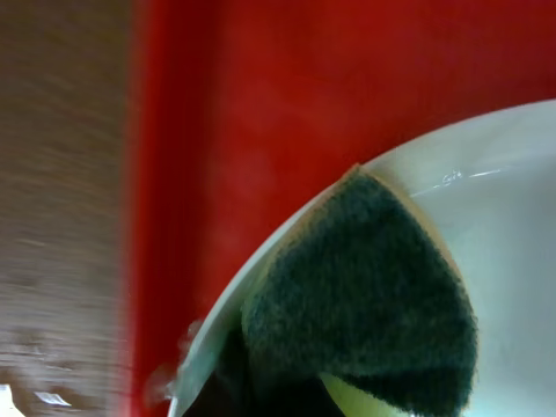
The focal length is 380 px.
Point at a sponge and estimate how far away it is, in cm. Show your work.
Position in the image: (357, 317)
Endpoints: (251, 291), (465, 291)
Span in the image = 465 - 251 = 214 px
Real span ≈ 5.6 cm
Distance = focal length · real span / span in the image = 380 · 5.6 / 214 = 9.9 cm
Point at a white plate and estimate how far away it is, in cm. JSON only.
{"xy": [519, 177], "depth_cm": 9.6}
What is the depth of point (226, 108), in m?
0.10
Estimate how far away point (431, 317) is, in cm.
9.7
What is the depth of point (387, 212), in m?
0.09
